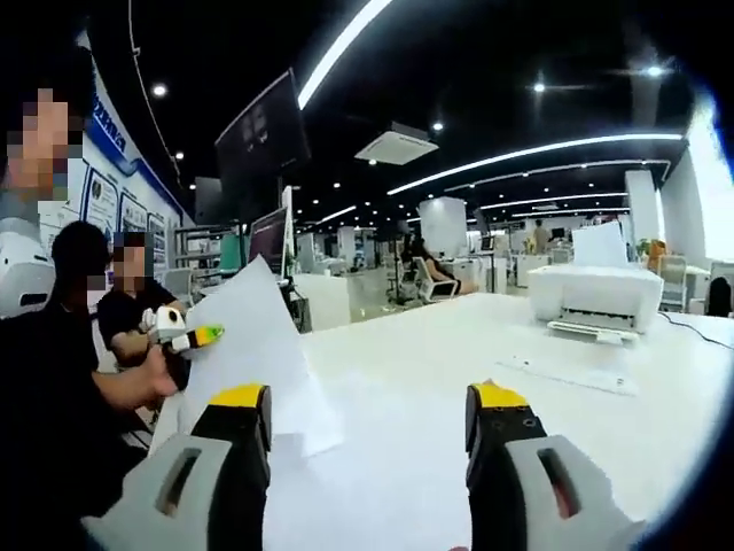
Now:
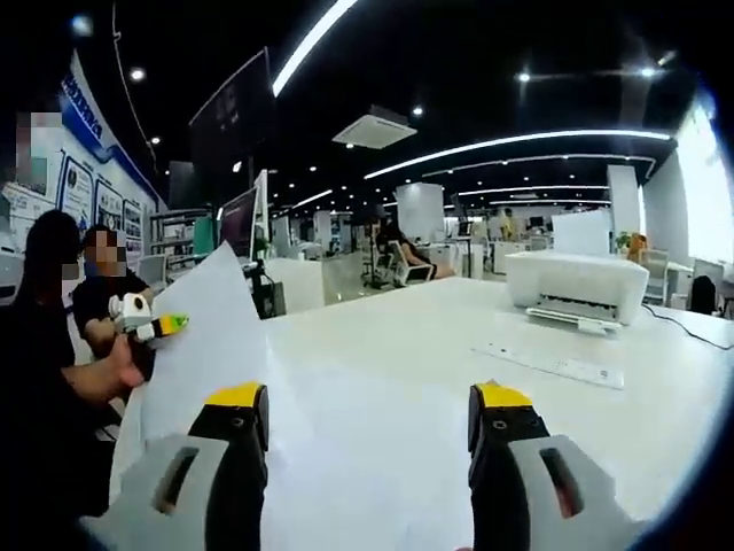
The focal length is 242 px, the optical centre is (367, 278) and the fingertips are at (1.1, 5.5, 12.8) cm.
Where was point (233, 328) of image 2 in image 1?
[268, 340]
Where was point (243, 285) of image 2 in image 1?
[281, 300]
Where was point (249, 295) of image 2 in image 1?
[286, 310]
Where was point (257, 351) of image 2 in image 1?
[292, 363]
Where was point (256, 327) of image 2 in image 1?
[292, 340]
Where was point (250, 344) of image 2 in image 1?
[286, 356]
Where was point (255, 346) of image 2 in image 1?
[290, 357]
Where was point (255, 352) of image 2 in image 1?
[289, 364]
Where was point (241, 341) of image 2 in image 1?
[277, 353]
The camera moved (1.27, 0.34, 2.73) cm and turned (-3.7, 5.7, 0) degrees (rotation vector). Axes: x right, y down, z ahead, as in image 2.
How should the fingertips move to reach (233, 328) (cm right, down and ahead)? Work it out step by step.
Same point in image 1: (268, 340)
Lens distortion: too large to triangulate
Depth: about 28.6 cm
Right of the camera: about -18.2 cm
Down from the camera: about 6.8 cm
From the fingertips = (right, down, depth) - fingertips = (-18.2, 6.8, 28.6) - (1.1, 5.5, 12.8) = (-19.3, 1.3, 15.8) cm
Between the fingers? no
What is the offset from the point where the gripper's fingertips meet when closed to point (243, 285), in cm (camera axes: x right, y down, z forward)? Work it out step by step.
Same point in image 1: (281, 300)
Lens distortion: too large to triangulate
Depth: about 30.7 cm
Right of the camera: about -17.4 cm
Down from the camera: about 0.9 cm
From the fingertips = (right, down, depth) - fingertips = (-17.4, 0.9, 30.7) - (1.1, 5.5, 12.8) = (-18.5, -4.6, 17.9) cm
Between the fingers? no
